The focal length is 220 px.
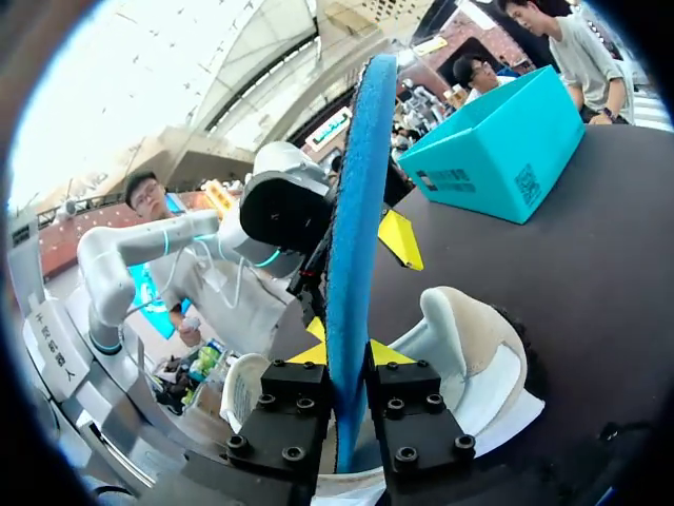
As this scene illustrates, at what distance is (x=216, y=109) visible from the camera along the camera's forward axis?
3882 millimetres

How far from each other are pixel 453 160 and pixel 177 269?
3.213ft

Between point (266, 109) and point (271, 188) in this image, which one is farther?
point (266, 109)

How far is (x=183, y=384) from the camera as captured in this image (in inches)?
53.13

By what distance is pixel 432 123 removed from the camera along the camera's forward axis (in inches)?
148.68

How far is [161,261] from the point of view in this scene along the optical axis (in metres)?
0.673

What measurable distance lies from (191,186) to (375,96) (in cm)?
697.2

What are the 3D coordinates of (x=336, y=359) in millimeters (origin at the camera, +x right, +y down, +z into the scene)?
(-6, 38, 78)

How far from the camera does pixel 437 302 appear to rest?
104 millimetres

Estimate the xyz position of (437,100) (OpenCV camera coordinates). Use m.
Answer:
(1.590, -2.938, 3.111)

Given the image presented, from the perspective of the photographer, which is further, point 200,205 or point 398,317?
point 200,205

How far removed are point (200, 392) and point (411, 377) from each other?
2.084 meters

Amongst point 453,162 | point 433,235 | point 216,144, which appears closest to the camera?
point 453,162

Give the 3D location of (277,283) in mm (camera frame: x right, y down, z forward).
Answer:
(-333, 106, 954)

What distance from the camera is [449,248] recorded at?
33.8cm

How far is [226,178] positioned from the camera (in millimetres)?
6087

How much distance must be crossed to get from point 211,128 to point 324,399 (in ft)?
21.636

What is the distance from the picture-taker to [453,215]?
0.403 metres

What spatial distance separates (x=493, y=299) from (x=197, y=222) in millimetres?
720

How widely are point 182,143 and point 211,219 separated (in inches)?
221.27

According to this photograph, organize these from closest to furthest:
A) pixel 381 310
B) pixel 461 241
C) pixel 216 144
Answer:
1. pixel 461 241
2. pixel 381 310
3. pixel 216 144

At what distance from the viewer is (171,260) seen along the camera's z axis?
2.243 feet

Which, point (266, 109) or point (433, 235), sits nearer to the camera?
point (433, 235)
